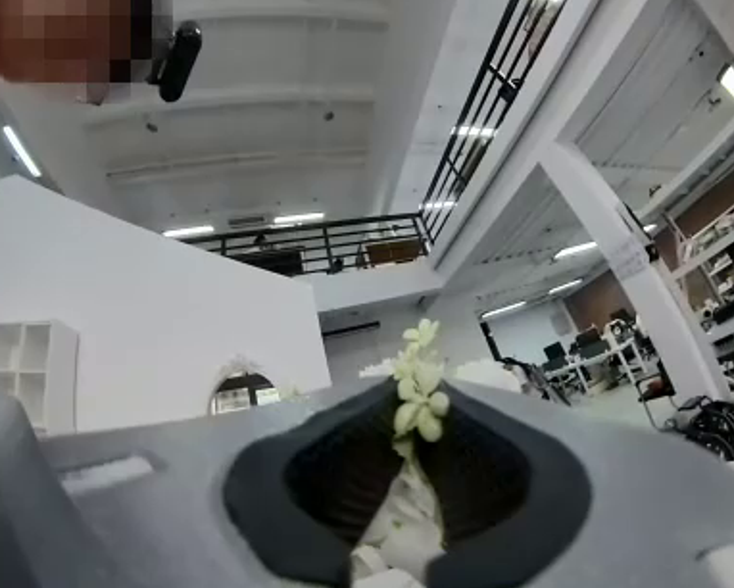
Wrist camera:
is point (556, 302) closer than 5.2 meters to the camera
No
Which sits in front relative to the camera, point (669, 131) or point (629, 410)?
Point (669, 131)
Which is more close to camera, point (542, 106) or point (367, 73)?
Point (542, 106)
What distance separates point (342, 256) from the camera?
4.20 meters
